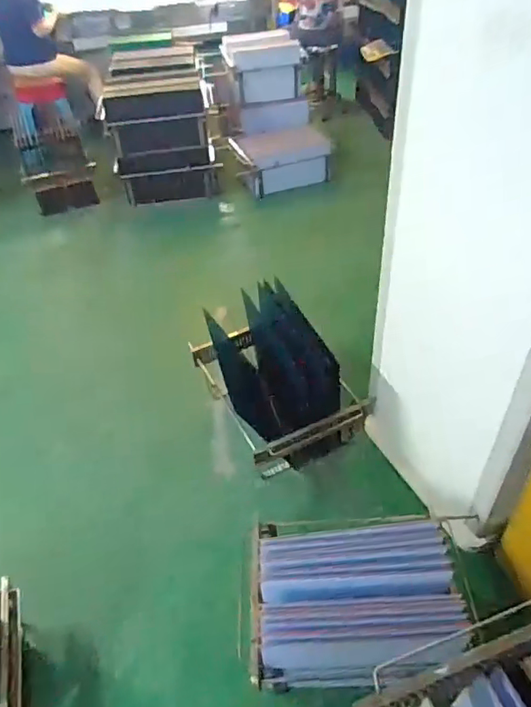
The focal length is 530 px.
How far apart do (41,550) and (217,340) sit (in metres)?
1.124

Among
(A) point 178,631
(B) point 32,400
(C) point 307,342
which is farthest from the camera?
(B) point 32,400

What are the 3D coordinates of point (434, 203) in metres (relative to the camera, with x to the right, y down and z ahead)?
(0.385, -0.340, 1.214)

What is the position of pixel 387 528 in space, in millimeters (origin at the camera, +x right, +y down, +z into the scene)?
(282, 407, 1220)

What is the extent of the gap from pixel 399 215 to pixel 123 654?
4.510 ft

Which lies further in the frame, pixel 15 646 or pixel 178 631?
pixel 178 631

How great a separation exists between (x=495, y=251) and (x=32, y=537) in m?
1.987

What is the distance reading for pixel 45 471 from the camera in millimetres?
2323

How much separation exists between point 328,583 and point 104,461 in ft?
5.009

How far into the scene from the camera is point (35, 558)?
2.080 metres

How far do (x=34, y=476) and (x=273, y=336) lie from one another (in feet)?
4.182

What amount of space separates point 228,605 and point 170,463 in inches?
44.88

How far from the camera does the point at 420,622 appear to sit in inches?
44.80

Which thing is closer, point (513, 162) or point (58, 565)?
point (513, 162)

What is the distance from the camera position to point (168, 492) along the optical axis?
246.7 cm

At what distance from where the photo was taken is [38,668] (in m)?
1.383

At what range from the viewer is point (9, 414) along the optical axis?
2.354m

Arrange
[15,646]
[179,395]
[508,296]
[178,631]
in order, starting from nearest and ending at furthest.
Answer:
[508,296]
[15,646]
[178,631]
[179,395]

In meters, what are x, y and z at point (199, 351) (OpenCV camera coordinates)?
(-0.238, -0.005, 1.935)

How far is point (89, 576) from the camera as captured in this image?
2144 mm

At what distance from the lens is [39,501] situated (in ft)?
7.344

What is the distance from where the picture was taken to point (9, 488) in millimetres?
2213
